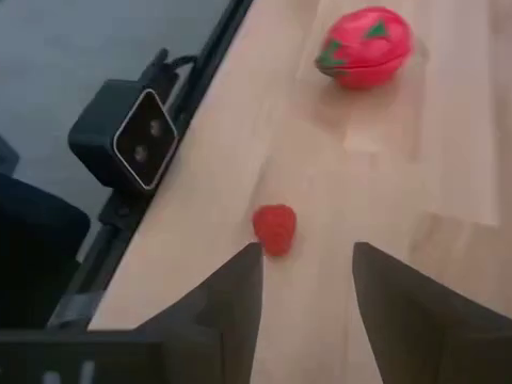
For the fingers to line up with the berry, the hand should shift 0.5 in left.
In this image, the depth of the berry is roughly 6.9 in.
